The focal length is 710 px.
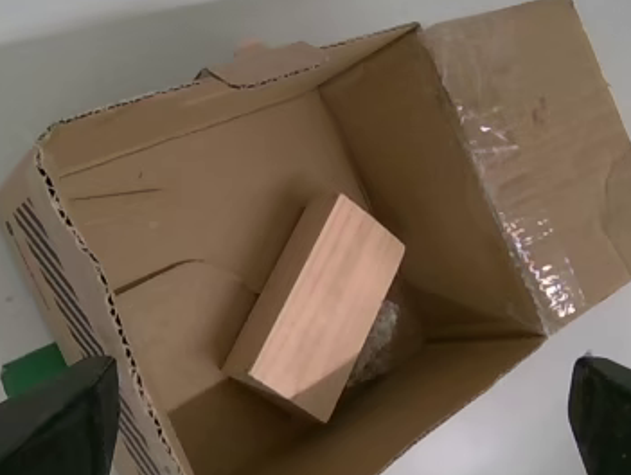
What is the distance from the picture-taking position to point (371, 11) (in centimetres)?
54.0

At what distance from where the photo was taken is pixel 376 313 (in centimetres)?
43.6

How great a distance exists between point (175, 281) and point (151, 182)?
0.195 ft

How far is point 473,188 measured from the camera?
1.383 ft

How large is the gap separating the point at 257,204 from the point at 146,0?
0.142 m

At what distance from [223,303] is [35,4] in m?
0.201

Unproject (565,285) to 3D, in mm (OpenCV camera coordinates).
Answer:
(145, 28, 417)

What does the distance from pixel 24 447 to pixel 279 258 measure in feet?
1.209

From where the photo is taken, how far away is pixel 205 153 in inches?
17.05

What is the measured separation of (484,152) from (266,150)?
0.137 meters

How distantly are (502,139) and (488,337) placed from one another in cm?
13.1

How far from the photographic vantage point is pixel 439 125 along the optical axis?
0.423 m

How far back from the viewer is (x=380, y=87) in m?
0.447

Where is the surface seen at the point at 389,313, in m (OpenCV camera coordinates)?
(0.047, 0.050, 0.458)

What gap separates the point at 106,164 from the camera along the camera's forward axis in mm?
395

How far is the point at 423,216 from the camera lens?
0.462m

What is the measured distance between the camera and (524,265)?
41.8 centimetres

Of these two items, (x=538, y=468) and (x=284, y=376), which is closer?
(x=284, y=376)

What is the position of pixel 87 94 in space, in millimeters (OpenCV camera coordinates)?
(-131, -82, 401)
